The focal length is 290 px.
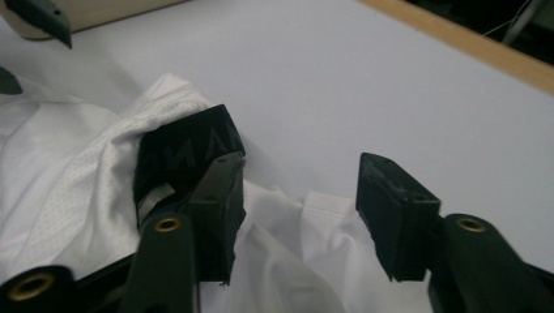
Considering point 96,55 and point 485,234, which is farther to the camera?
point 96,55

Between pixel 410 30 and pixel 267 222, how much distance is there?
298mm

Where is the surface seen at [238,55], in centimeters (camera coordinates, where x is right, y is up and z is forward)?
(-3.8, 10.3, 28.8)

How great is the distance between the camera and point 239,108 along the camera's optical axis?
0.789 feet

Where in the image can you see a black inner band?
(186, 149)

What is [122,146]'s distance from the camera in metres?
0.138

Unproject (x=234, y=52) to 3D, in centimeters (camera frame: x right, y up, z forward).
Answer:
(-4.3, 10.6, 28.9)

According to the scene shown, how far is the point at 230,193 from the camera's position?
0.077m

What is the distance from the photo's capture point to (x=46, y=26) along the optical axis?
184mm

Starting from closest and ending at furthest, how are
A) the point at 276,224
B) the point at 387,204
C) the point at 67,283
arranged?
the point at 67,283
the point at 387,204
the point at 276,224

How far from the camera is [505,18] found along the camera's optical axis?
1462mm

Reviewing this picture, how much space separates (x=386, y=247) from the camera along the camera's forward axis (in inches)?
3.10

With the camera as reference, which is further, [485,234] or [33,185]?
[33,185]

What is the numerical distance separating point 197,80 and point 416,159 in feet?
0.651

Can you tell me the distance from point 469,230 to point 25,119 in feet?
0.878

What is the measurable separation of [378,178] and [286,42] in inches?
10.15

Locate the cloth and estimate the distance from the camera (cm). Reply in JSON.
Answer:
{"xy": [79, 189], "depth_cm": 14.5}

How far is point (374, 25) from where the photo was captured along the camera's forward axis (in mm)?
336

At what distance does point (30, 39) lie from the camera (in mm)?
289
